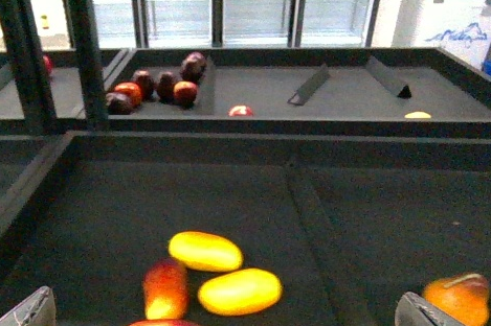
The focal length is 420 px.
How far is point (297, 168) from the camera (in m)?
0.915
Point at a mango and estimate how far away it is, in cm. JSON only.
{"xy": [245, 290], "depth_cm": 58.1}
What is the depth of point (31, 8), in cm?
85.9
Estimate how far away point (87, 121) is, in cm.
98.2
